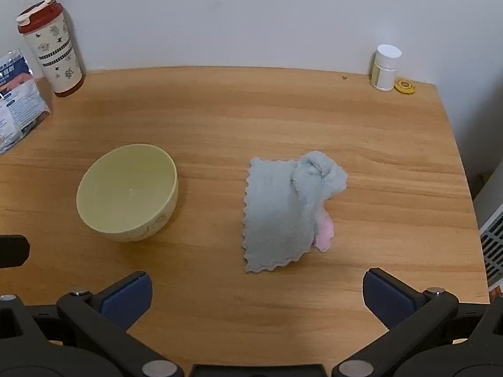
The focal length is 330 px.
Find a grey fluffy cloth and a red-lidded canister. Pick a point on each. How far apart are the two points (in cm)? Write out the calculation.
Grey fluffy cloth: at (285, 194), depth ≈ 39.3 cm
Red-lidded canister: at (42, 27), depth ≈ 41.7 cm
Gap in the image plane ≈ 49.0 cm
Depth gap = 41.7 - 39.3 = 2.4 cm
Straight-line distance = √(gap in the image plane² + depth gap²) = √(49.0² + 2.4²) = 49.1 cm
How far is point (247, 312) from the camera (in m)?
0.326
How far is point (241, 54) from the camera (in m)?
0.538
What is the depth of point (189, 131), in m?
0.472
